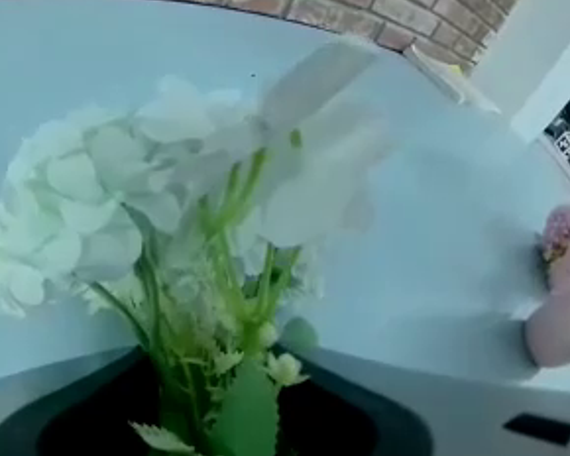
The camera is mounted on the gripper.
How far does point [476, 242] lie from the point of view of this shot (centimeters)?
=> 28.7 centimeters, roughly.
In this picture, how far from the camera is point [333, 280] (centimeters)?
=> 18.0 centimeters.
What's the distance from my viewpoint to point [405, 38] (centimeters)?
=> Depth: 61.2 centimeters.
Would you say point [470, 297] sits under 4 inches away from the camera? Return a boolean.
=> False
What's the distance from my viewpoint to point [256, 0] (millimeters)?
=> About 399 millimeters from the camera.
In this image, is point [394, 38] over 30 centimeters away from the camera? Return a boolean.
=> True
